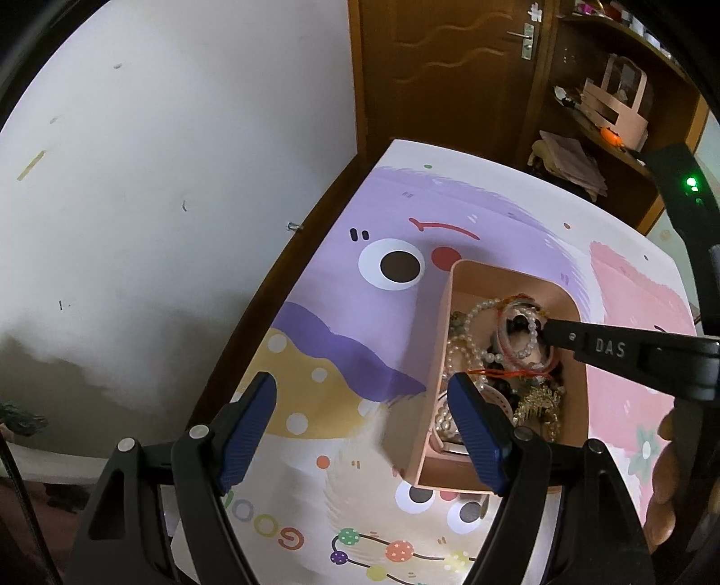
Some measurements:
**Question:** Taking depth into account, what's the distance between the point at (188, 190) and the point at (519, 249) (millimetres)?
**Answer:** About 679 millimetres, straight-line.

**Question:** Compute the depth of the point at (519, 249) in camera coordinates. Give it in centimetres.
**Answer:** It's 28.3 centimetres away.

